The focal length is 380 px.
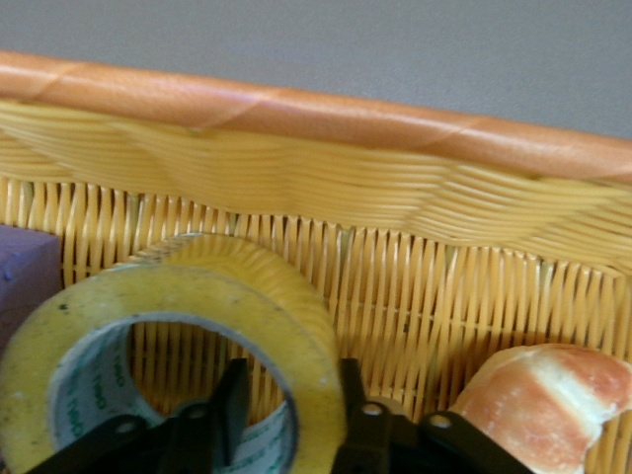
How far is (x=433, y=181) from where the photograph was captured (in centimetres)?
10.4

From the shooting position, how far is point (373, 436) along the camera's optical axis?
0.100 metres

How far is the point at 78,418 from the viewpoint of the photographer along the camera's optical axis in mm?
125

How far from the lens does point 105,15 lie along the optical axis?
14.6 centimetres

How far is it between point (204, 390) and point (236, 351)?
0.080ft

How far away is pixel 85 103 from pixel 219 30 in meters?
0.082

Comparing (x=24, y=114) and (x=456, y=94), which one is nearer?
(x=24, y=114)

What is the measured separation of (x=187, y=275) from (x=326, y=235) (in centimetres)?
6.7

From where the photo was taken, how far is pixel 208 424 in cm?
11.1

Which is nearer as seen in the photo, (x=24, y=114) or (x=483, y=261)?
(x=24, y=114)

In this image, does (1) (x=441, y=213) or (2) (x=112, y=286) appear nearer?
(2) (x=112, y=286)

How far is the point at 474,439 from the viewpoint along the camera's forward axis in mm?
99

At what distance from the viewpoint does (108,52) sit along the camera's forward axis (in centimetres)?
14.9

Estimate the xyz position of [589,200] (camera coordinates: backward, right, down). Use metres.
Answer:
(-0.101, 0.072, -0.010)

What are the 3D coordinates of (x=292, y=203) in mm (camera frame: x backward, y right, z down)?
(-138, -9, -12)

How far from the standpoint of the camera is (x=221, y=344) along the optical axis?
166mm

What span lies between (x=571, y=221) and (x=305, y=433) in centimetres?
10.4

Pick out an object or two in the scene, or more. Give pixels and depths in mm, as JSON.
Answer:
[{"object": "croissant", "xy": [544, 396], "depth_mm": 133}, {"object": "tape", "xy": [198, 287], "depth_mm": 104}]
